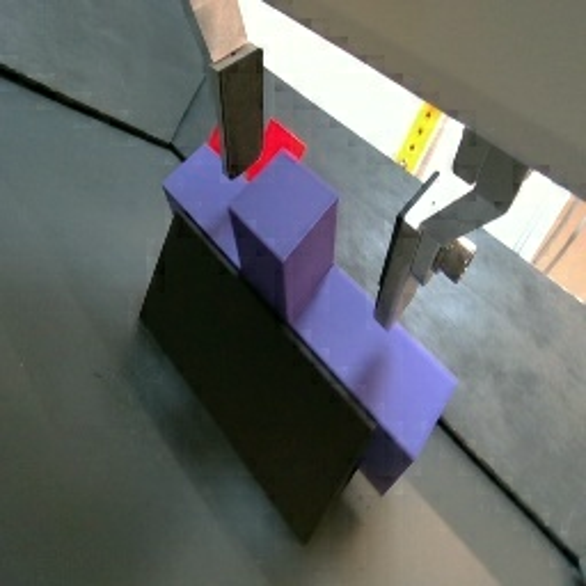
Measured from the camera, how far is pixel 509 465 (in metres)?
0.32

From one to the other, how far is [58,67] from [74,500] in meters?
0.38

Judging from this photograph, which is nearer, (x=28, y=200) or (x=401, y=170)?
(x=28, y=200)

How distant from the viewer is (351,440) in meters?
0.14

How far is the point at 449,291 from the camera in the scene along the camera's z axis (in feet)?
1.29

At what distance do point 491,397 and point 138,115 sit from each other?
18.38 inches

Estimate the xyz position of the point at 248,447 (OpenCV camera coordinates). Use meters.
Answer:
(-0.017, 0.050, 0.157)

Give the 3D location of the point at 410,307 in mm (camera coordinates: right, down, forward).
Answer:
(133, 10, 383)

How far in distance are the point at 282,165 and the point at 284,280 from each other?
3.5 centimetres

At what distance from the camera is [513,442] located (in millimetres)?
323

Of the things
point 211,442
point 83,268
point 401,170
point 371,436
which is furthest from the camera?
point 401,170

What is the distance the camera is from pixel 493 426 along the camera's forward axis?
32.9cm

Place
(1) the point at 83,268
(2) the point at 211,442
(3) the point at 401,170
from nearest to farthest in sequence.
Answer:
(2) the point at 211,442, (1) the point at 83,268, (3) the point at 401,170

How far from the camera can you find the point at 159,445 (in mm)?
139

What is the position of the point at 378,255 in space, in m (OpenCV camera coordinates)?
(0.107, -0.035, 0.414)

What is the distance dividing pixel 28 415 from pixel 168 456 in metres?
0.05

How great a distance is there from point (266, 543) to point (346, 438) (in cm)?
4.3

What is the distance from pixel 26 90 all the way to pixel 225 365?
0.33 metres

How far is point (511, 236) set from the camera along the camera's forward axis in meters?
0.46

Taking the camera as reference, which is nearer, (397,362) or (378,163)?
(397,362)

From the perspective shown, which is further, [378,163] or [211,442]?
[378,163]

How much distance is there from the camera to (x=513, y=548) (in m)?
0.25

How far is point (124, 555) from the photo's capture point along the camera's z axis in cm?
10.4
